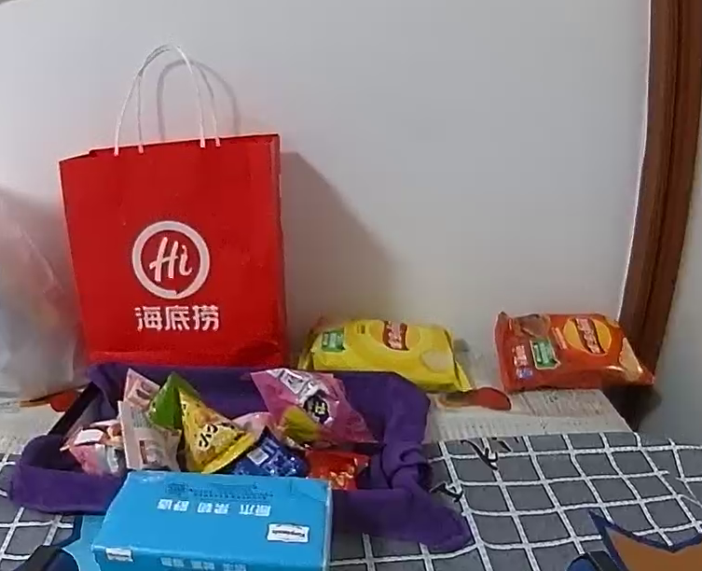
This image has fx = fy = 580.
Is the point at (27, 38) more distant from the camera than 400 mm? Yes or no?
yes
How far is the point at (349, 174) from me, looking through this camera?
about 667 mm
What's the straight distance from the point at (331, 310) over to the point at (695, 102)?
about 532 mm
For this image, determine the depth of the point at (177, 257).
about 577 mm
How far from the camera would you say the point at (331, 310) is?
about 721 mm
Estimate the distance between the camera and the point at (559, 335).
about 675 mm
